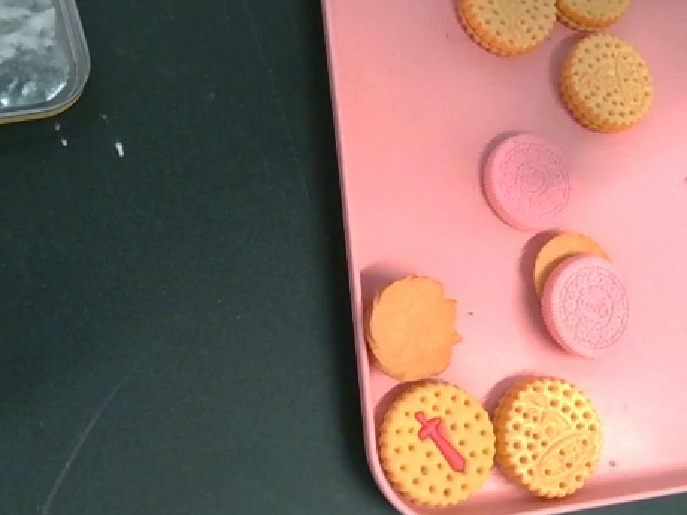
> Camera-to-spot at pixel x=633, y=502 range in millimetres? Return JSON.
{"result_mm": 285}
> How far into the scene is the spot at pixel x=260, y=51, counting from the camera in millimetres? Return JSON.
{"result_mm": 276}
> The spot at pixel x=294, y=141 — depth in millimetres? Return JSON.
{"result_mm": 273}
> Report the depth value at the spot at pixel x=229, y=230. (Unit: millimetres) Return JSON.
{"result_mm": 256}
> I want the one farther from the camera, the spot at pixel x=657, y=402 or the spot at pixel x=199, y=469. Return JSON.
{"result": "spot at pixel x=657, y=402"}
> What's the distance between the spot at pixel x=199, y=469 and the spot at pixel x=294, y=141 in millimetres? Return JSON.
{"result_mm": 136}
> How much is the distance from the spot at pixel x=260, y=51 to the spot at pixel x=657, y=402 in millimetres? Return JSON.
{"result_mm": 234}
